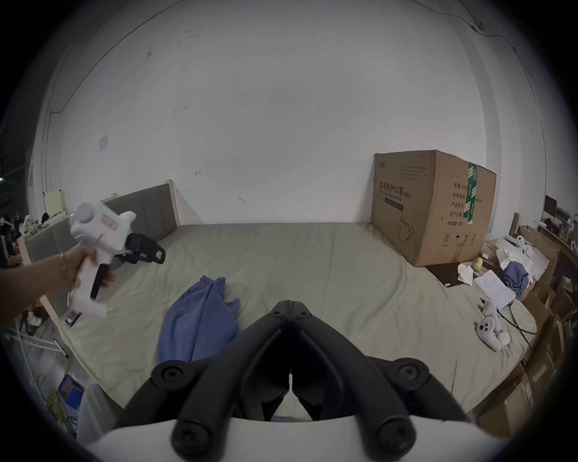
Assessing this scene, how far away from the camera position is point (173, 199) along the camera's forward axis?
1138mm

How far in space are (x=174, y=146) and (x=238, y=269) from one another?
1110 mm

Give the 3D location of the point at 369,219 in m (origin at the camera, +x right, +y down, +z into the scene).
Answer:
(0.592, -0.088, 1.165)

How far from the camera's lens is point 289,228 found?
1067mm

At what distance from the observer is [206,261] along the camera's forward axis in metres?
0.698

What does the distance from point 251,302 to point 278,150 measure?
0.921 m

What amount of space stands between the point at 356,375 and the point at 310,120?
1184mm

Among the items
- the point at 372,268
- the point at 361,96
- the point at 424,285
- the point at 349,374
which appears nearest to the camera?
the point at 349,374

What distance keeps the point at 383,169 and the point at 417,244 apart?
539mm

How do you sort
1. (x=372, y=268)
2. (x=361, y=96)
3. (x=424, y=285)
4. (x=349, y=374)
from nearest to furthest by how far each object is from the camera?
1. (x=349, y=374)
2. (x=424, y=285)
3. (x=372, y=268)
4. (x=361, y=96)

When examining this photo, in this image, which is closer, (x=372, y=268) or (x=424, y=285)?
(x=424, y=285)

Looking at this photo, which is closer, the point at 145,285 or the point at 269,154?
the point at 145,285

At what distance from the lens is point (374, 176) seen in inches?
41.25

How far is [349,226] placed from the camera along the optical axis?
108.1 centimetres

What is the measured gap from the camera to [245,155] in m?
1.046

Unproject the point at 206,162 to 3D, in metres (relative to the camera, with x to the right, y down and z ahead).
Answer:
(-0.582, -0.487, 1.068)

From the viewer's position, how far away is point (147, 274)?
1.881 feet

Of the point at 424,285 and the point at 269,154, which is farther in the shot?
the point at 269,154

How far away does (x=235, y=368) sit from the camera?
0.162 ft

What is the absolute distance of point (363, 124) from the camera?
92.4cm

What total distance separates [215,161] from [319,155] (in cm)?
71.6

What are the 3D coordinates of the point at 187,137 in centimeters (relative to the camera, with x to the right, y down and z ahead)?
(-74.1, -69.2, 99.6)

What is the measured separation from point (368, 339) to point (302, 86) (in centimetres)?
131.5
